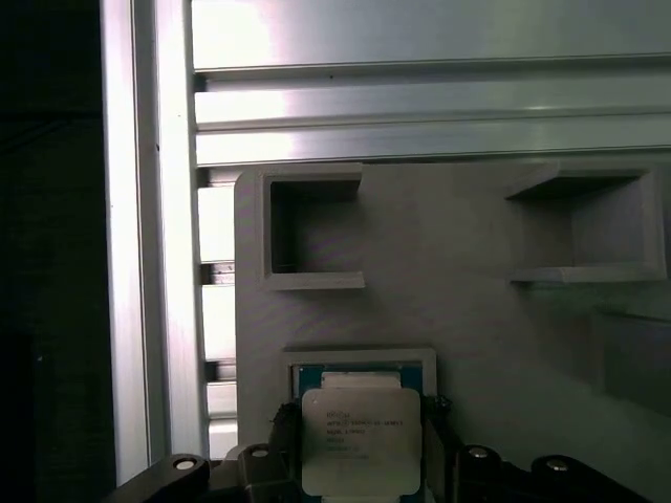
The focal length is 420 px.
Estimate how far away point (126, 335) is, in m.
0.17
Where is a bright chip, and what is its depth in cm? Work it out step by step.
Position in the image: (362, 432)
Opposite edges: (303, 442), (420, 442)
Size in pixels = 420 - 303 = 117 px
Physical size ≈ 4.1 cm
Distance from the camera = focal length * physical size / size in pixels = 420 * 4.1 / 117 = 14.7 cm
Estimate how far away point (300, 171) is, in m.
0.13
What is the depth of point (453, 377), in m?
0.16
